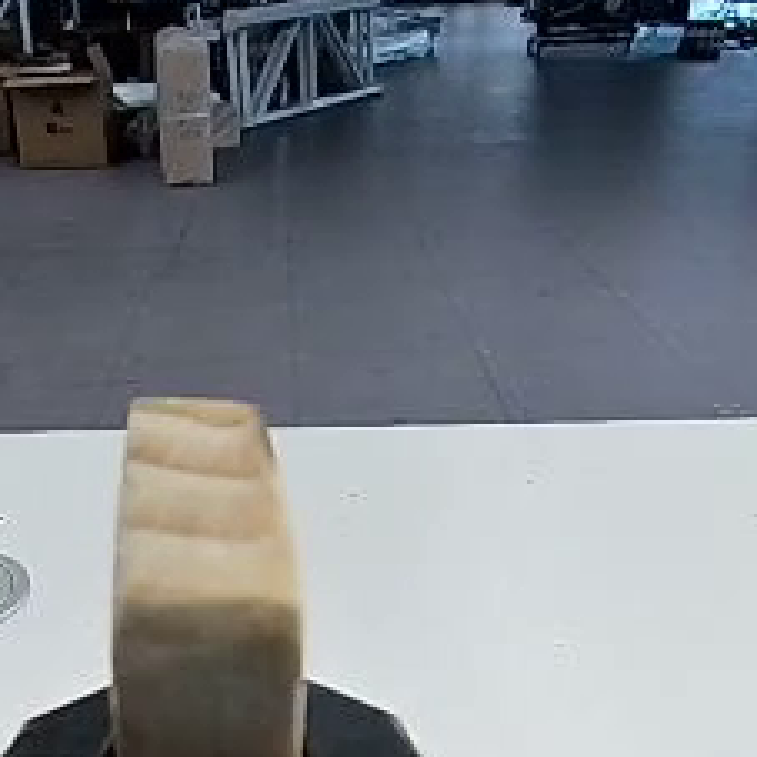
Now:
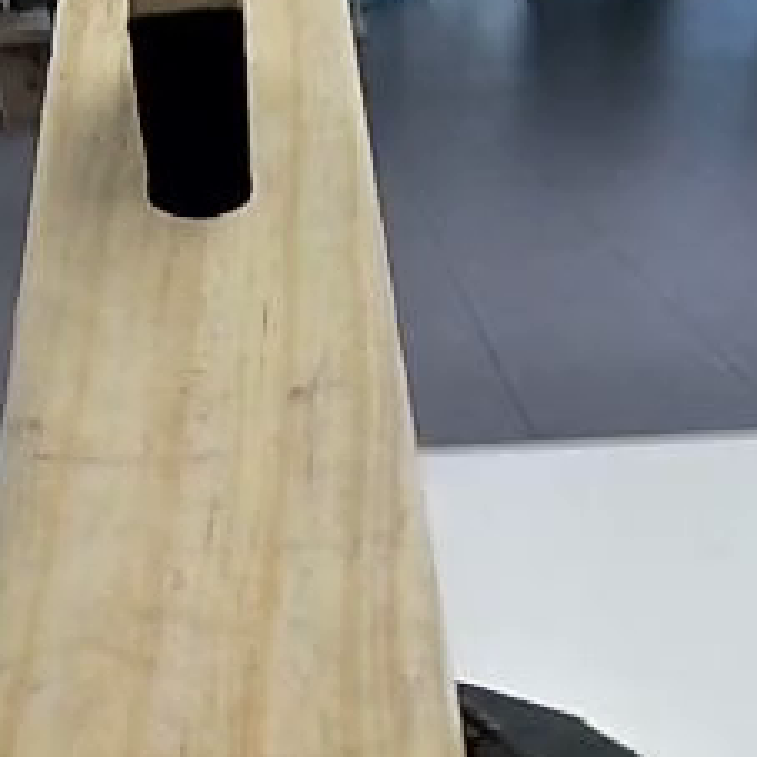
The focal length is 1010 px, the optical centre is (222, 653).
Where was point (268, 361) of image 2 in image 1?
moved
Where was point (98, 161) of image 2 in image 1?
moved
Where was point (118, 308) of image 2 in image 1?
moved
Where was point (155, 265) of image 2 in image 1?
moved
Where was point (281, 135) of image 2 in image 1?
moved
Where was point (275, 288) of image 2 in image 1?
moved
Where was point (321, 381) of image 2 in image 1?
moved
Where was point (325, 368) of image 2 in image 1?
moved
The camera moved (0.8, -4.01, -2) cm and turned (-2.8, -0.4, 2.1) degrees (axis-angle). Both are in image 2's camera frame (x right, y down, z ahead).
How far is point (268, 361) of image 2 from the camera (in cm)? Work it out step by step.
Match in image 1: it moved, so can't triangulate
Estimated depth ≈ 10.2 cm
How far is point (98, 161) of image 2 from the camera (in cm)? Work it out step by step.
Match in image 1: it moved, so can't triangulate
Estimated depth ≈ 11.6 cm
